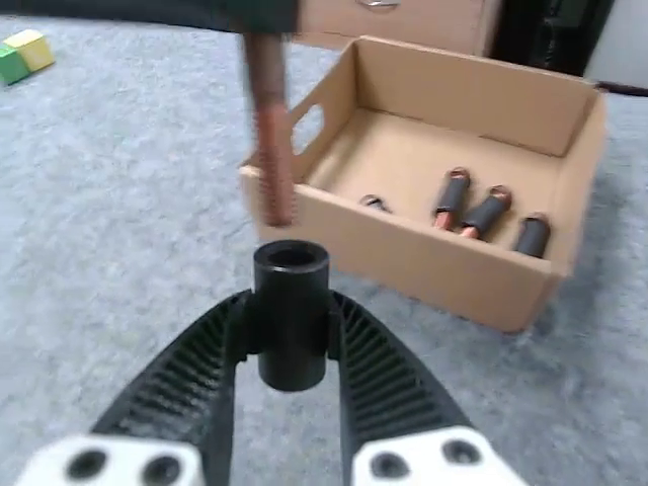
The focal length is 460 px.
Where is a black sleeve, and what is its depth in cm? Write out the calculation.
Position in the image: (292, 339)
Edges: (288, 240), (288, 391)
Apparent size = 391 - 240 = 151 px
Physical size ≈ 4.3 cm
Depth = focal length × physical size / apparent size = 460 × 4.3 / 151 = 13.1 cm
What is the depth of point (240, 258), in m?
0.325
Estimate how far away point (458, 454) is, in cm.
8.2
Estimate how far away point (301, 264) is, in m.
0.133
